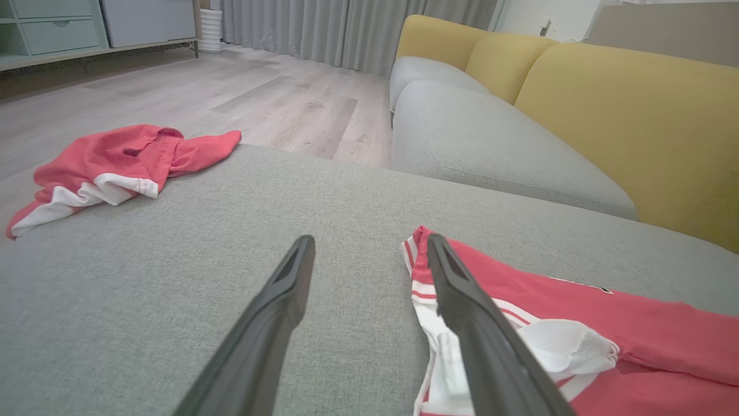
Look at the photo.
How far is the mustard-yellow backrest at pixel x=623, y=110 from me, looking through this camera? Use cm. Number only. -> 81.1
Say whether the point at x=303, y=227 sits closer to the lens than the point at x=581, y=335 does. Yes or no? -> No
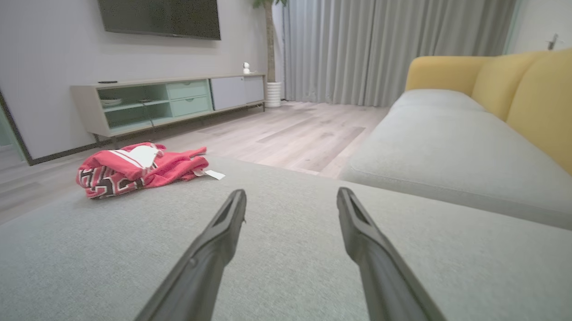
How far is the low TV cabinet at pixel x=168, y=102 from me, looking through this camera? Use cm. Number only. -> 203.7
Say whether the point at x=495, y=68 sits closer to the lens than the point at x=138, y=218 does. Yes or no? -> No
